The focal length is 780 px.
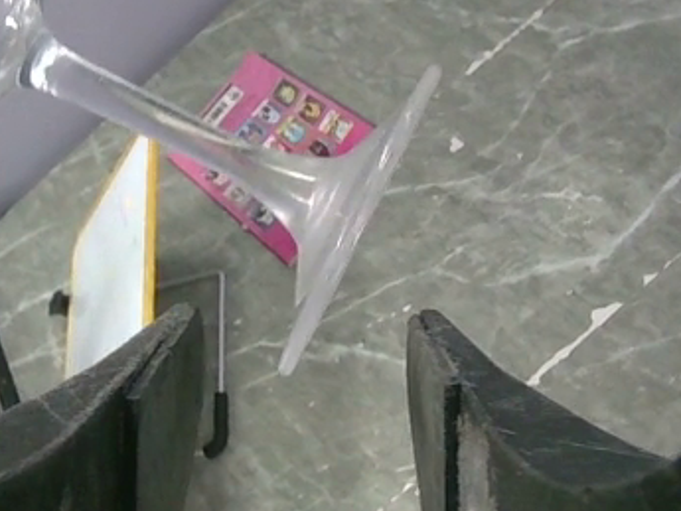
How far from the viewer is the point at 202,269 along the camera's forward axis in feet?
2.177

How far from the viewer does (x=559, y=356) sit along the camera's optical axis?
0.502m

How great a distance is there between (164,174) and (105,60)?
0.562 feet

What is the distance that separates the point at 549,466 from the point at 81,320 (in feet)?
1.999

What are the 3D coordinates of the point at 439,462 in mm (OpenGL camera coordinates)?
(14, -29, -111)

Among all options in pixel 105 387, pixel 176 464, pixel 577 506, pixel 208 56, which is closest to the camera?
pixel 577 506

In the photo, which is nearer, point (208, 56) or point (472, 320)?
point (472, 320)

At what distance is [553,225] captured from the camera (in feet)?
1.766

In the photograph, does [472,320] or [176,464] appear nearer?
[176,464]

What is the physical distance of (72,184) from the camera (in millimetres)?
788

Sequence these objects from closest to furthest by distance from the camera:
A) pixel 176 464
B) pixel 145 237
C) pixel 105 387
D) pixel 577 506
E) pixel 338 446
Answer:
pixel 577 506, pixel 105 387, pixel 176 464, pixel 145 237, pixel 338 446

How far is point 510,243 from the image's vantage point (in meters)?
0.548

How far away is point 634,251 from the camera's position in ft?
1.662

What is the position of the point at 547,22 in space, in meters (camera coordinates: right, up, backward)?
(0.164, 0.185, -0.607)

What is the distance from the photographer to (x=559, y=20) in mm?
603

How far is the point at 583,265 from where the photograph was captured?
0.519m

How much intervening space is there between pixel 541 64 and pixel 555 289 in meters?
0.185

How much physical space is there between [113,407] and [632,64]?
21.58 inches

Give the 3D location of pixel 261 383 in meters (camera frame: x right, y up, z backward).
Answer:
(-0.060, -0.097, -0.593)

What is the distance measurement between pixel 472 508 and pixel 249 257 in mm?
566

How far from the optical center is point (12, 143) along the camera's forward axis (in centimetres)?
81.6

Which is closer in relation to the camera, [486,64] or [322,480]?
[322,480]

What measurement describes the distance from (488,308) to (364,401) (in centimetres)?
10.9
